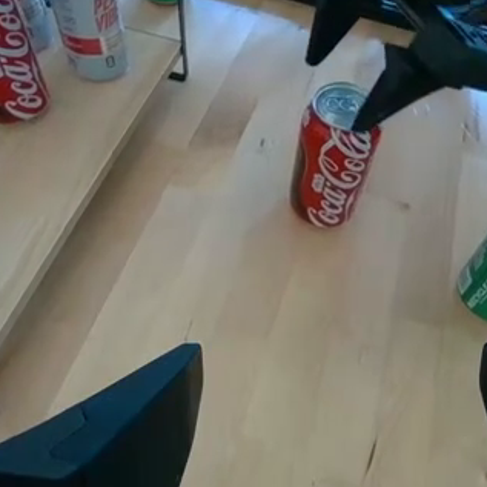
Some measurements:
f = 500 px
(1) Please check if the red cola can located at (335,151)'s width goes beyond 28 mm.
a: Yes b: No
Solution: a
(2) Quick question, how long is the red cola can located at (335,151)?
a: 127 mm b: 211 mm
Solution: a
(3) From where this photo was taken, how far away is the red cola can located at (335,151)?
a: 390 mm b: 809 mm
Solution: a
